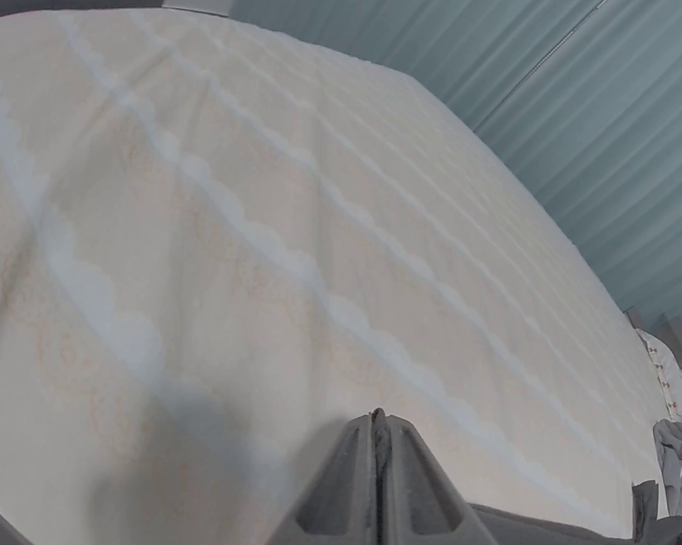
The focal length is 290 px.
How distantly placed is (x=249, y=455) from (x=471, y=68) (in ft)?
4.787

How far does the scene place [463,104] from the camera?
1.114 meters

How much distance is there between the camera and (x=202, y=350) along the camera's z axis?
9.7 centimetres

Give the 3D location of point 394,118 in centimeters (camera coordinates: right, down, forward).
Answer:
(7.5, -23.1, 39.7)

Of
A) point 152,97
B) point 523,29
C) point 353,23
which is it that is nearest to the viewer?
point 152,97

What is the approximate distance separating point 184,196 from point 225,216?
0.023 m

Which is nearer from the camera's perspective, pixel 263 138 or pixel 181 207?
pixel 181 207

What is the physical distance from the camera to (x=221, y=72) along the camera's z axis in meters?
0.217

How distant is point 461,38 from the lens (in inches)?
38.33

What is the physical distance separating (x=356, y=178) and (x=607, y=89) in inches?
54.82

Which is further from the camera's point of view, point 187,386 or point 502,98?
point 502,98

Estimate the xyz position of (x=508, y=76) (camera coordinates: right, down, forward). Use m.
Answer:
(0.687, -0.853, 0.961)

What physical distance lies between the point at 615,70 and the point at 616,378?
4.174 feet

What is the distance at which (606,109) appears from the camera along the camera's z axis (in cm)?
80.6

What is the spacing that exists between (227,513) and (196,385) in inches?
1.65

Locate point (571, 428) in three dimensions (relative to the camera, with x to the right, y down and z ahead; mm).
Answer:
(201, 141, 187)

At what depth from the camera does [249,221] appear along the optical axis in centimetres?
14.1

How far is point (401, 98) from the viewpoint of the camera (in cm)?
54.3

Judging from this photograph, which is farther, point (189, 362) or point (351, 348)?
point (351, 348)

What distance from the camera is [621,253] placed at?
103.8 centimetres

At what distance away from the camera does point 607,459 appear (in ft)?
0.628

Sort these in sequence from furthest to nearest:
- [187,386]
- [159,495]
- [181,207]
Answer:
[181,207] → [187,386] → [159,495]

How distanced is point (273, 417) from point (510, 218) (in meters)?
0.491
